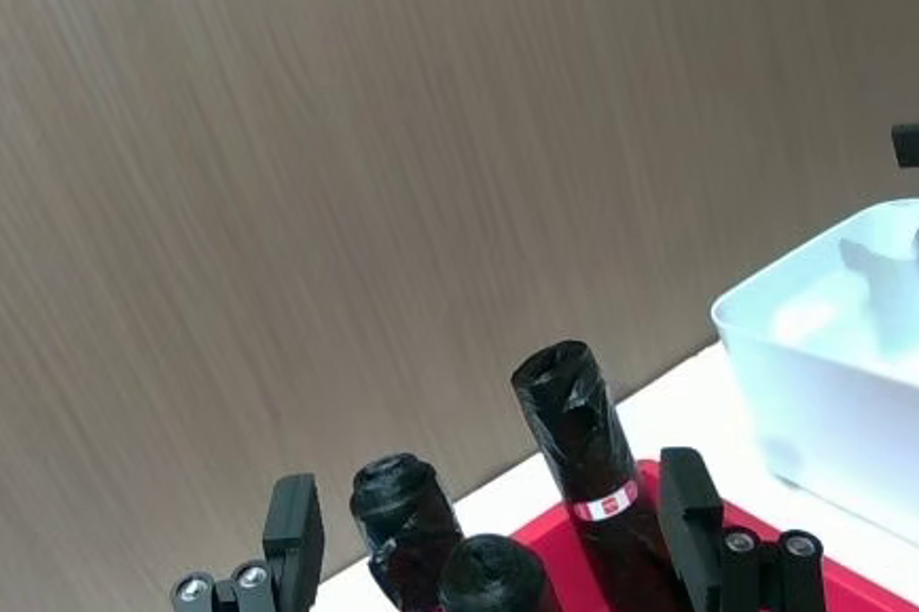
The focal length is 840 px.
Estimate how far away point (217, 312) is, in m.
0.522
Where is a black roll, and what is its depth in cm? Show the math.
Location: (562, 386)
Endpoints: (570, 510), (639, 483)
Size in pixels = √((639 - 570)² + (510 - 483)²) = 74 px
True size ≈ 3.7 cm
Depth = focal length × true size / size in pixels = 840 × 3.7 / 74 = 42.0 cm
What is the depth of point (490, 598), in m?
0.275
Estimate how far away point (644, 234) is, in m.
0.659
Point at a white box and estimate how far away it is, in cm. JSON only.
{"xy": [835, 337], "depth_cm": 56.7}
